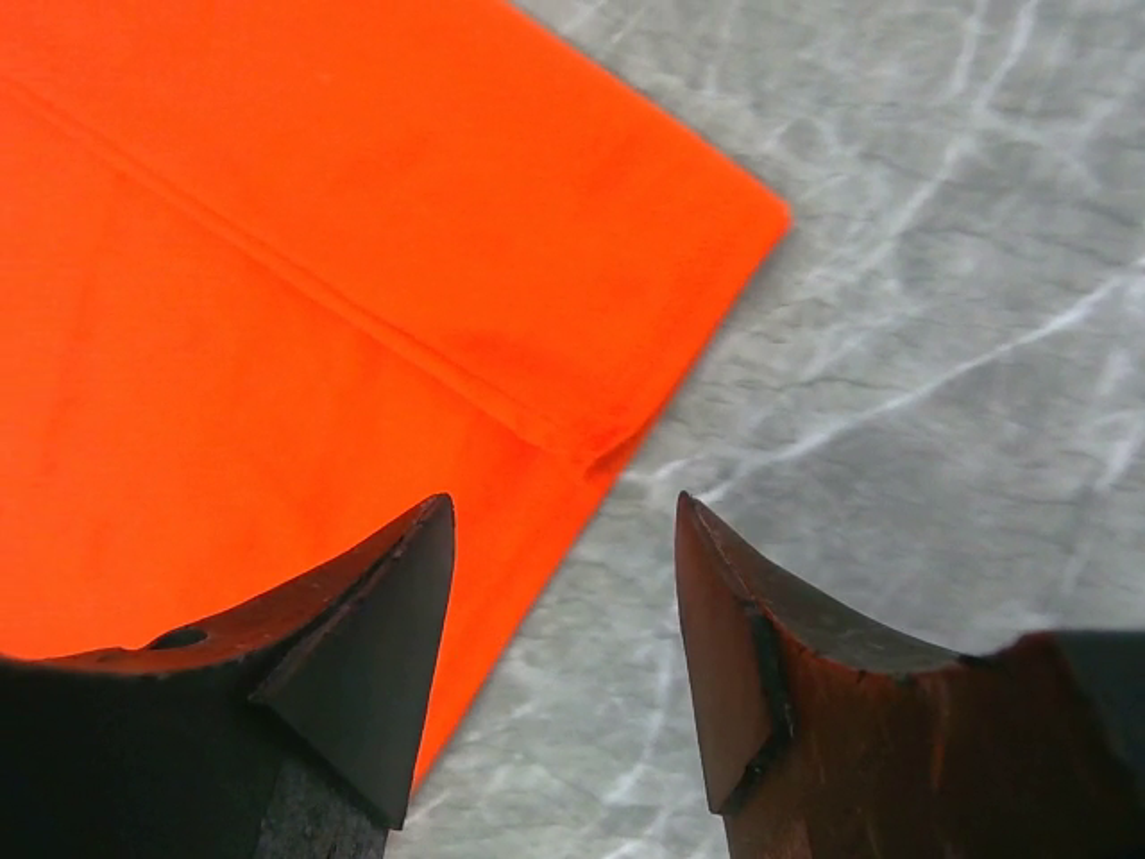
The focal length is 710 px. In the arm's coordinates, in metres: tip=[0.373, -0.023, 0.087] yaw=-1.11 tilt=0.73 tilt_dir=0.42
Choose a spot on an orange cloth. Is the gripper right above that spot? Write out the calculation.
Orange cloth: at (347, 260)
Spot straight below the gripper: (563, 451)
Offset right in the picture: about -0.064 m
Offset up in the picture: about 0.058 m
Picture right, in the arm's axes = (cos(yaw), sin(yaw)) = (cos(-1.11), sin(-1.11)) = (0.445, -0.896)
Picture up, in the arm's axes = (-sin(yaw), cos(yaw)) = (0.896, 0.445)
Move = offset right * picture right + offset up * picture up = -0.064 * (0.445, -0.896) + 0.058 * (0.896, 0.445) = (0.023, 0.083) m
Target = tip + move = (0.373, -0.023) + (0.023, 0.083) = (0.396, 0.060) m
Length of the move = sqrt(0.023^2 + 0.083^2) = 0.086 m
Lined up (within 0.02 m)? 0.086 >= 0.02, so no
